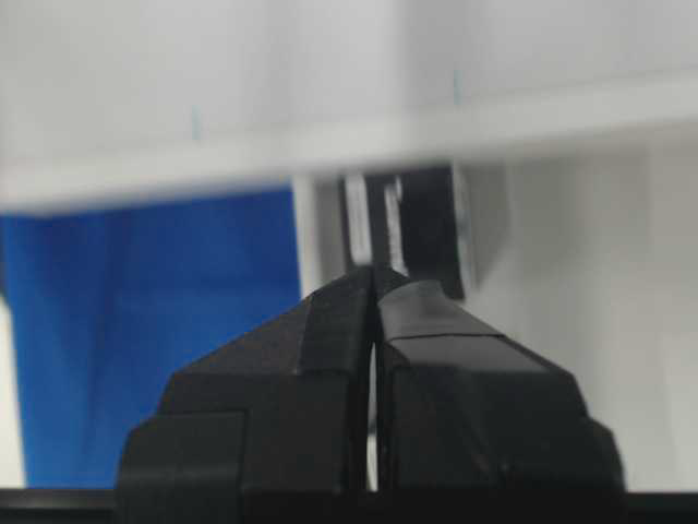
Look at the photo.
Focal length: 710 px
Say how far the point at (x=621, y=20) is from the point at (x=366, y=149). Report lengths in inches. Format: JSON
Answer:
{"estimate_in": 3.8}
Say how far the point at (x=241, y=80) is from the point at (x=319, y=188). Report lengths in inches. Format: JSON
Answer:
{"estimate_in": 2.3}
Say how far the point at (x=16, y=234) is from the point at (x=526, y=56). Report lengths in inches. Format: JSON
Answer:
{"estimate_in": 10.8}
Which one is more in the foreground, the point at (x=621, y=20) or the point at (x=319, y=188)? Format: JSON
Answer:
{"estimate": "point at (x=621, y=20)"}
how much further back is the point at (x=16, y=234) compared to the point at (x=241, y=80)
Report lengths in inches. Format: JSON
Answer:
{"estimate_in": 3.9}
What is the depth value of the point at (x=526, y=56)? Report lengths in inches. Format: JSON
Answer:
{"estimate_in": 9.8}
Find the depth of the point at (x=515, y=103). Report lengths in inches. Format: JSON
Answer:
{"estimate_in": 9.9}
